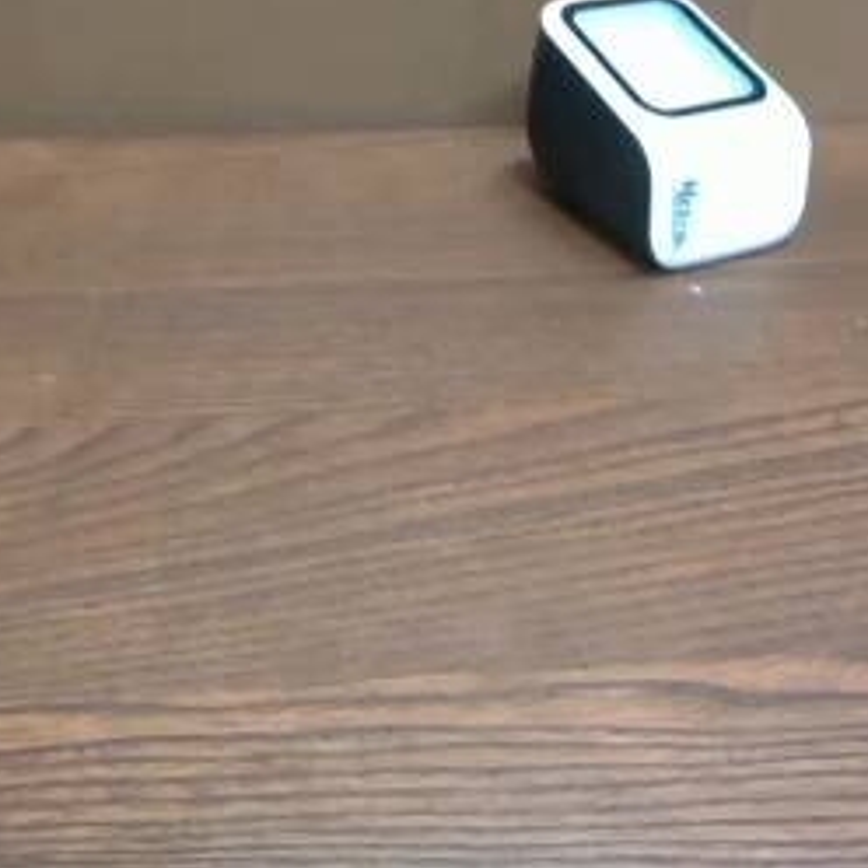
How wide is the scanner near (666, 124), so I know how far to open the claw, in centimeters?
14.4 cm.
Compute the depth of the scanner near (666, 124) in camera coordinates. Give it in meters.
0.480 m.
